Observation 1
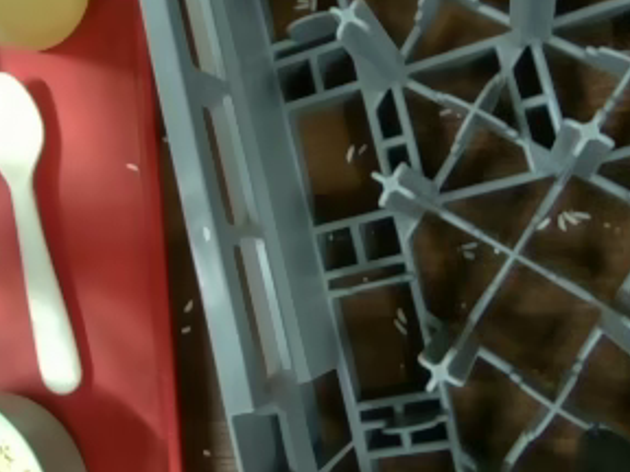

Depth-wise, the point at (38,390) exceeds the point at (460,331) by 2.5 inches.
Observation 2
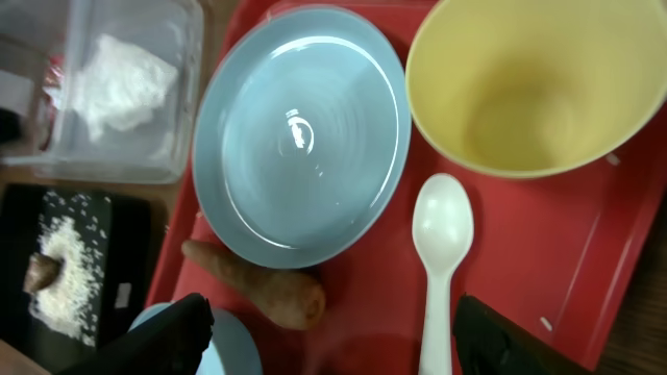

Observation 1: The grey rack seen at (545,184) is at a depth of 10.7 inches.
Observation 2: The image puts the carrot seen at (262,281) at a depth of 8.7 inches.
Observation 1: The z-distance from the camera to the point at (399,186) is 8.7 inches.
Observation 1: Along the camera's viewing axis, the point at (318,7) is 11.8 inches out.
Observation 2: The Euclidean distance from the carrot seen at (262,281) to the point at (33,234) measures 16.7 inches.
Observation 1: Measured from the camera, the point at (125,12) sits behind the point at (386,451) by 1.8 inches.
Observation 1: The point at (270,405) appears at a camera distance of 8.7 inches.
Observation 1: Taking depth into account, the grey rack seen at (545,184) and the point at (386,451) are 4.6 inches apart.
